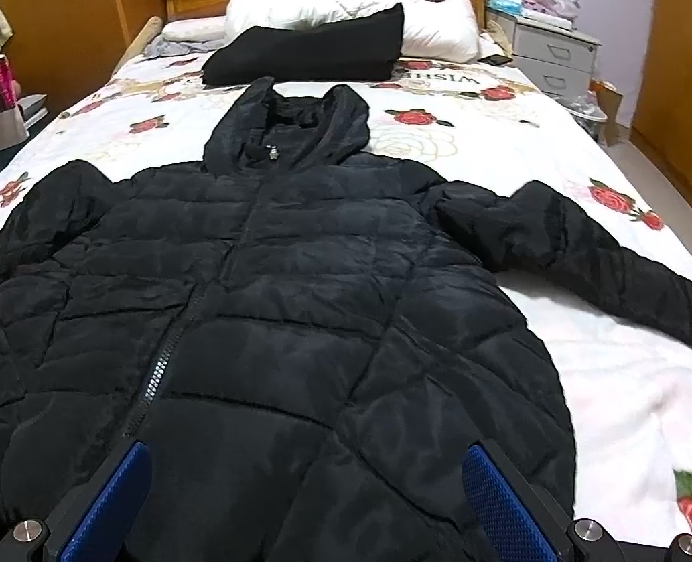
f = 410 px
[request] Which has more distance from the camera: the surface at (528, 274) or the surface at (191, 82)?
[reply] surface at (191, 82)
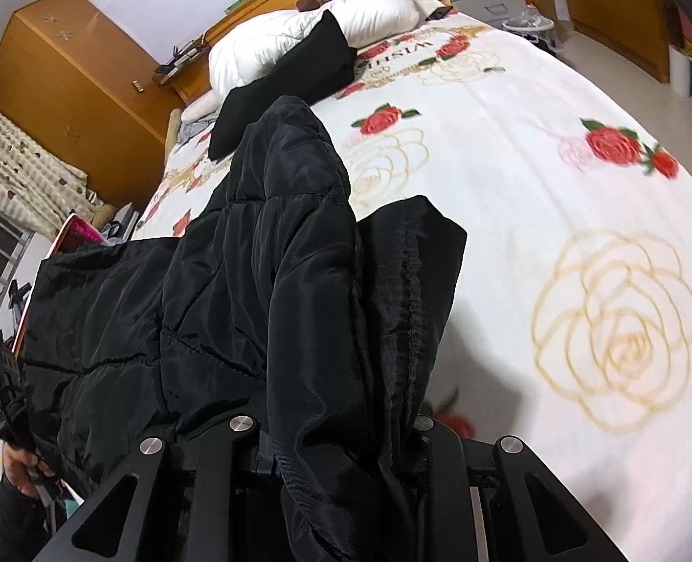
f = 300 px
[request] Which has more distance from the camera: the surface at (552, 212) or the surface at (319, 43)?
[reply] surface at (319, 43)
